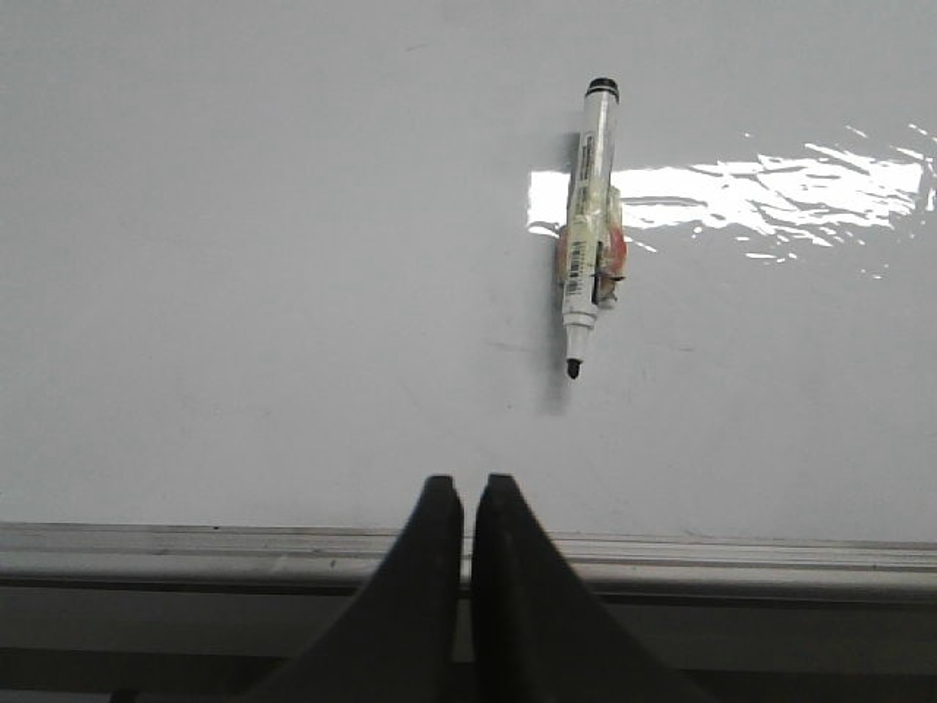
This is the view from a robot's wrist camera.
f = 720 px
How wide is the white marker at [587, 218], so I know how far to open the claw? around 1.7 cm
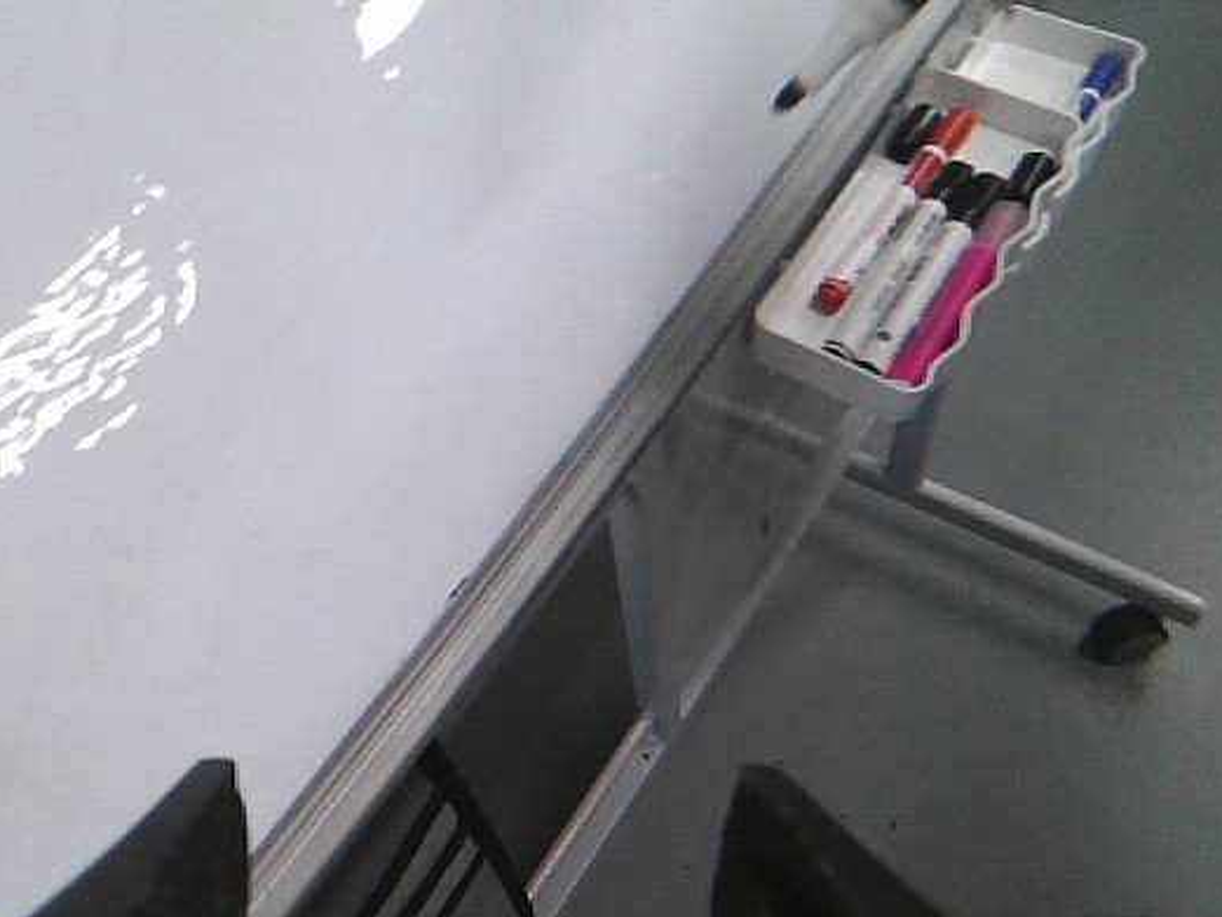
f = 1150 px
How wide is the caster wheel at [1127, 634], so I know how far to open the claw? around 7.4 cm
